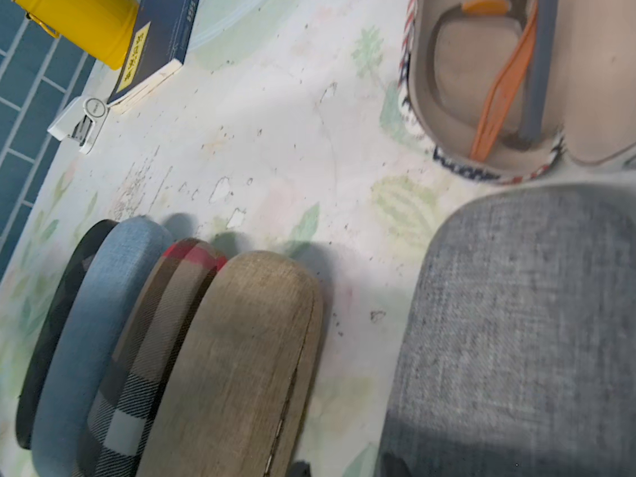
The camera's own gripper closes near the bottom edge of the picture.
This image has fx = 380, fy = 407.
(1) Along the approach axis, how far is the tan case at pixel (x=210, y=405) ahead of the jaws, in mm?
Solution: 47mm.
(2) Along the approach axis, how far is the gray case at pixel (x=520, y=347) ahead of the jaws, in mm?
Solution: 16mm.
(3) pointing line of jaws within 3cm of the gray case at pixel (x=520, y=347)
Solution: No.
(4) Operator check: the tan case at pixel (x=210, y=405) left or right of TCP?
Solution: Left.
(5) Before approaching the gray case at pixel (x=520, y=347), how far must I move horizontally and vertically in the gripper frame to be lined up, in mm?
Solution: Right: 44mm, up: 25mm.
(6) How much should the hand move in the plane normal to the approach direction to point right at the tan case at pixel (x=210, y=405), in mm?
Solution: Left: 54mm, down: 28mm.
